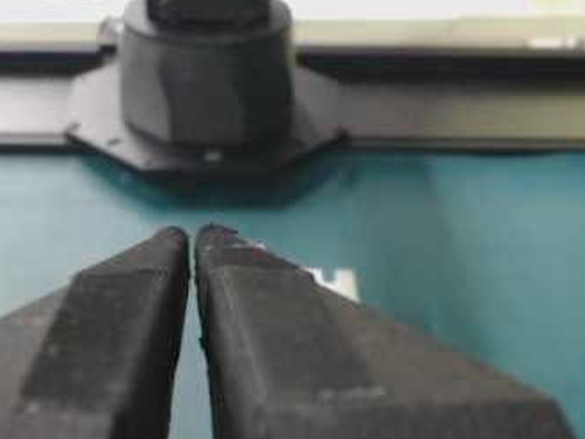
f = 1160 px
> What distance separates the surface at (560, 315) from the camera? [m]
approximately 0.650m
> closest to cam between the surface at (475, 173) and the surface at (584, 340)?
the surface at (584, 340)
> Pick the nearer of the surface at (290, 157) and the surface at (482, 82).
the surface at (290, 157)
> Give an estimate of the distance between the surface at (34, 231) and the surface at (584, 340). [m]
approximately 0.323m
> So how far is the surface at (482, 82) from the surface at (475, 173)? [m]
approximately 0.153m
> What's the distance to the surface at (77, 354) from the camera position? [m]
approximately 0.103m
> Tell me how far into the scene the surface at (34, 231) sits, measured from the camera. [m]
approximately 0.693m
